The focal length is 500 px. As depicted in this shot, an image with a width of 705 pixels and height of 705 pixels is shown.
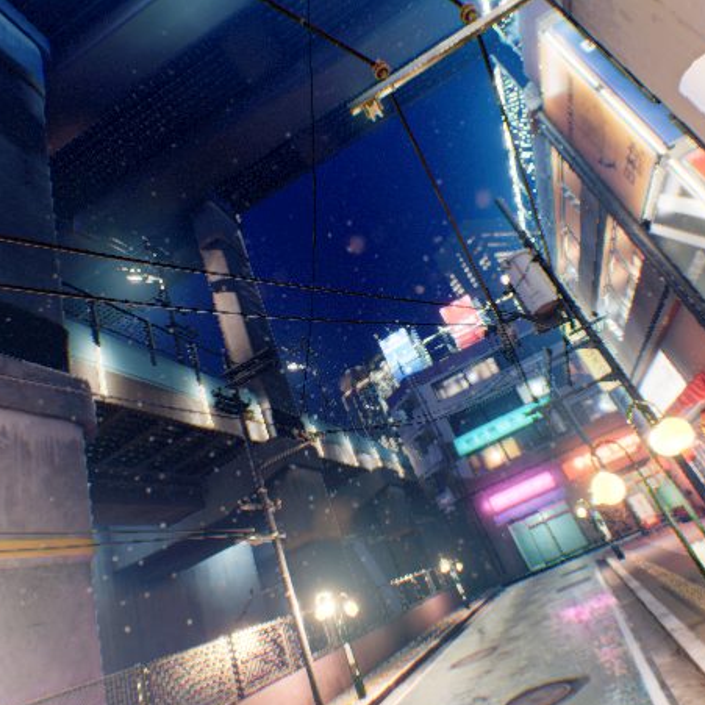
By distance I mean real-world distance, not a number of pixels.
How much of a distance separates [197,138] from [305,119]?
5836 millimetres

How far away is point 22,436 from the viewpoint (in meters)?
11.0

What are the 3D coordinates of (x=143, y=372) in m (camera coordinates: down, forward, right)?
(0.64, 17.00, -7.11)

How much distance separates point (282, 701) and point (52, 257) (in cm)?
1329

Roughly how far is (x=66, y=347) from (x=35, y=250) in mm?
3158

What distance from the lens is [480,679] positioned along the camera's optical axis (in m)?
10.2

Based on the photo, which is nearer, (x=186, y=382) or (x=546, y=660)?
(x=546, y=660)

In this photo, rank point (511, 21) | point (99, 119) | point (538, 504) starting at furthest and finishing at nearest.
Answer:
point (538, 504) > point (511, 21) > point (99, 119)

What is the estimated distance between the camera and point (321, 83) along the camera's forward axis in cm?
2479

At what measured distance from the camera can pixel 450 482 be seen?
3724 cm

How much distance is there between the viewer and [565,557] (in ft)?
104

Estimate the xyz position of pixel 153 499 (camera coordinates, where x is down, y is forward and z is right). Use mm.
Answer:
(5656, 19825, -7742)

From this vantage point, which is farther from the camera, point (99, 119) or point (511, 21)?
point (511, 21)

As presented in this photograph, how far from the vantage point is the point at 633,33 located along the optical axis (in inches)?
154

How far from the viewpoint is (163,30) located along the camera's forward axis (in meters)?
20.1

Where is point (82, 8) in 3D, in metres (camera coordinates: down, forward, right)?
(-14.29, 19.85, -11.22)

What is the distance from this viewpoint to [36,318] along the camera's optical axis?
1284cm

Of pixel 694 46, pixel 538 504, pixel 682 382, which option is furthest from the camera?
pixel 538 504

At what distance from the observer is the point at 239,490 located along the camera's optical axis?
2216cm

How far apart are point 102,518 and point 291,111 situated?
68.5ft

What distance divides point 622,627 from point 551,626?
353cm

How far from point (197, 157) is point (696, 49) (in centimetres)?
2633

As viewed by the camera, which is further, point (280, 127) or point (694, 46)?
point (280, 127)
